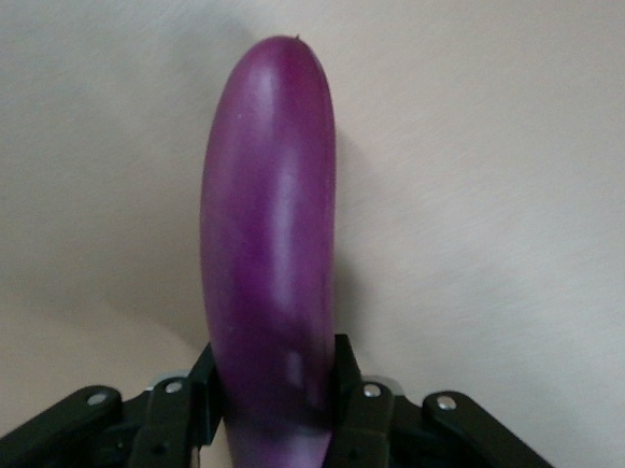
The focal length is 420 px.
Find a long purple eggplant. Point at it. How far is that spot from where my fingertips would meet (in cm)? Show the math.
Where the fingertips would meet: at (281, 372), depth ~ 16.4 cm
Long purple eggplant: at (269, 164), depth ~ 10.0 cm
Ahead = object depth - fingertip depth = 10.0 - 16.4 = -6.4 cm
Right of the fingertips ~ 0.1 cm
Down from the fingertips ~ -7.4 cm
Straight-line distance = sqrt(ahead**2 + right**2 + down**2) = sqrt((-6.4)**2 + 0.1**2 + (-7.4)**2) = 9.8 cm
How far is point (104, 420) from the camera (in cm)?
10.4
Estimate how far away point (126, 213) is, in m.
0.16
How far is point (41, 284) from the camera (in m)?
0.17
